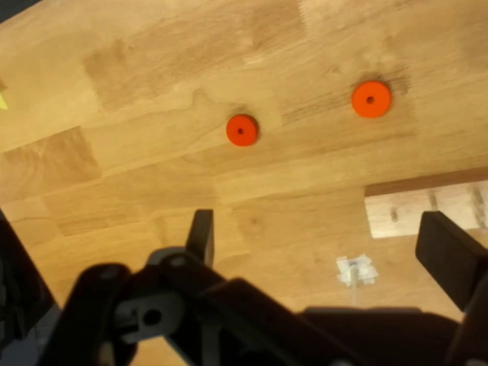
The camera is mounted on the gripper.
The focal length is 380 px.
Estimate the camera's range to the orange disk at (370, 97). No need to be exact. 39 centimeters
Please check if the orange disk at (370, 97)'s width goes beyond 8.3 centimeters. no
